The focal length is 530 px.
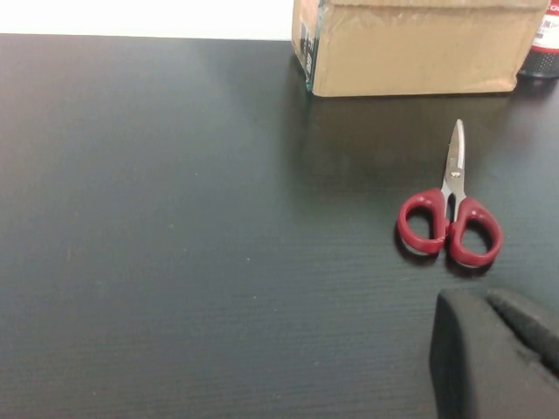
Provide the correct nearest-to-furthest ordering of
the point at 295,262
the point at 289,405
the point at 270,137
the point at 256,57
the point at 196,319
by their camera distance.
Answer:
the point at 289,405
the point at 196,319
the point at 295,262
the point at 270,137
the point at 256,57

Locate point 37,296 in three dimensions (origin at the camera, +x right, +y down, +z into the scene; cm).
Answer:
(-12.6, 3.9, 28.1)

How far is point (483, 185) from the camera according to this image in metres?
0.391

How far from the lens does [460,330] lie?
0.297 ft

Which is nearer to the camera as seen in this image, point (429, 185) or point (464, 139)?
point (429, 185)

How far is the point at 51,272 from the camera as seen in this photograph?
29.3 cm

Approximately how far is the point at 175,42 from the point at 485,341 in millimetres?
513

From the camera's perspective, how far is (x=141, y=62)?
1.631 feet

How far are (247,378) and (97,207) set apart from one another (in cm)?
15.4

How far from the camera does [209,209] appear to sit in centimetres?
34.5

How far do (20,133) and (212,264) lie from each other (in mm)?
193

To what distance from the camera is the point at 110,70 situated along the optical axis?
47.9cm

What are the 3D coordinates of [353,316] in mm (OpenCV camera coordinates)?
(42, 52, 288)

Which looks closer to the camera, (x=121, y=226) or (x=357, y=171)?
(x=121, y=226)

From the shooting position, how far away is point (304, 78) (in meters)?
0.501

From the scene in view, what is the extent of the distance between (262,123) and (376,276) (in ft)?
0.587

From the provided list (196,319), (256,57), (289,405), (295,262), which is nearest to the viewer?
(289,405)

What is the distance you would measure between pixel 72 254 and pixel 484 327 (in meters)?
0.262

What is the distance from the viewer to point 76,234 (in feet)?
1.040

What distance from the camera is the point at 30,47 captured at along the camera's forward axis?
1.642 ft

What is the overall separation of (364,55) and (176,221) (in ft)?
0.751

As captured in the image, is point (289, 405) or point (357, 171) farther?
point (357, 171)

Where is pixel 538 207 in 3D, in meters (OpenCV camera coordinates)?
(0.185, -0.010, 0.377)
